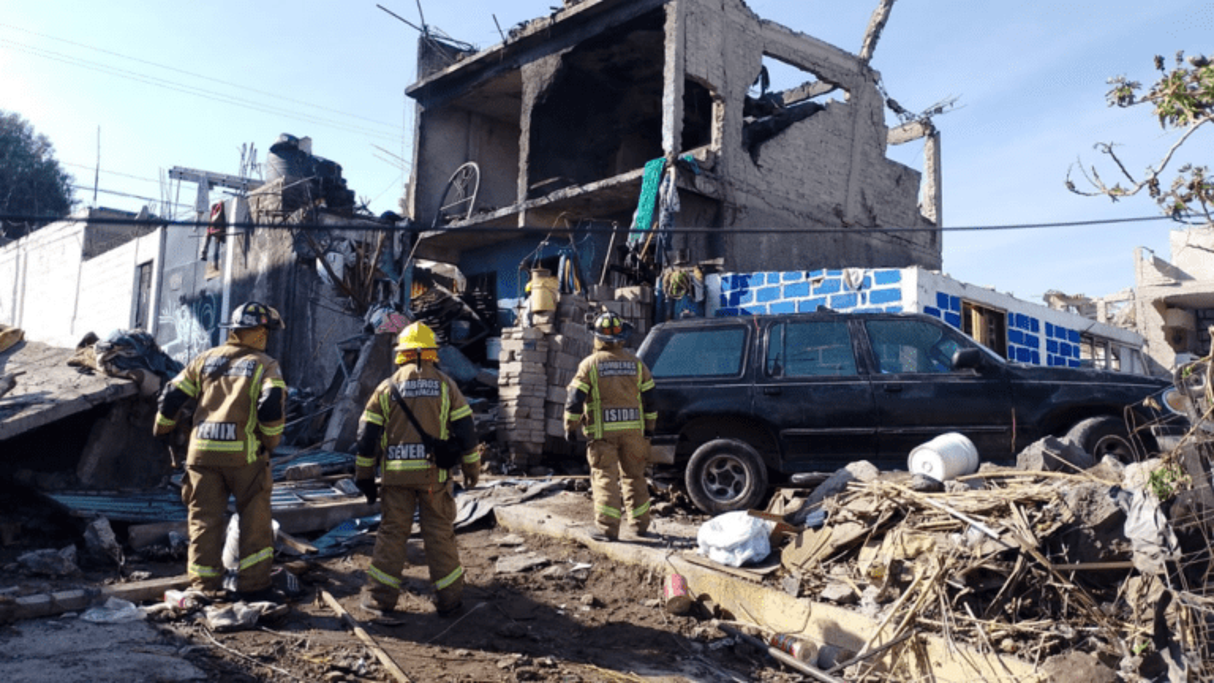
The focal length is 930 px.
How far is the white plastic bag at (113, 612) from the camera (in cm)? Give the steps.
Opposite edges: (80, 615), (146, 614)
Real size ~ 35.4 cm
Size in pixels = sqrt((146 - 80)**2 + (615 - 614)**2) = 66 px
Depth = focal length * real size / size in pixels = 930 * 35.4 / 66 = 498.8 cm
